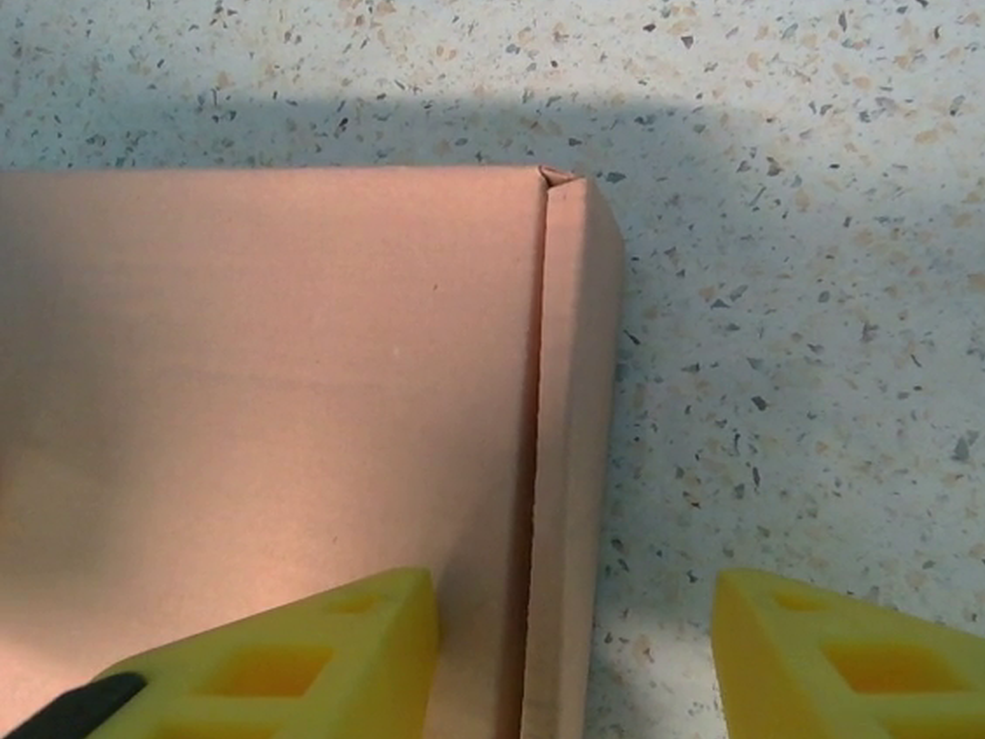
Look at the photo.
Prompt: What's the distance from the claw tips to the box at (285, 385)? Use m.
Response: around 0.053 meters

